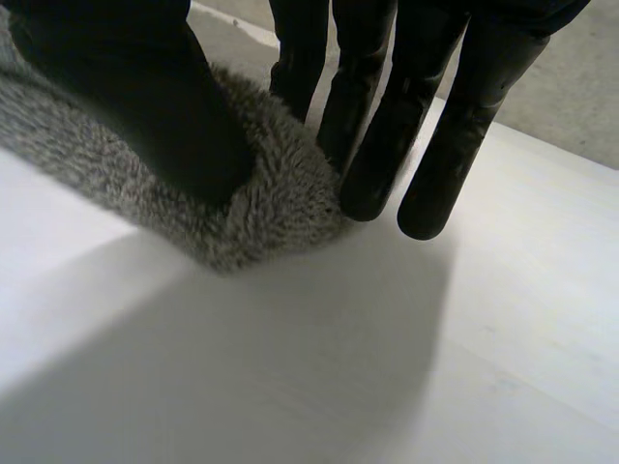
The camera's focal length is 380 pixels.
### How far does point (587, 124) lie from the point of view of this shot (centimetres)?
52

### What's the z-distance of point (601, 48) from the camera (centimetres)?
48

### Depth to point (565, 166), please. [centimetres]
48

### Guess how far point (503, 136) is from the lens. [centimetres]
51

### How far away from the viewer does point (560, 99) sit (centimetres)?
52

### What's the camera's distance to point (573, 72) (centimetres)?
50

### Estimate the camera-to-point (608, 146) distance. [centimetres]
52

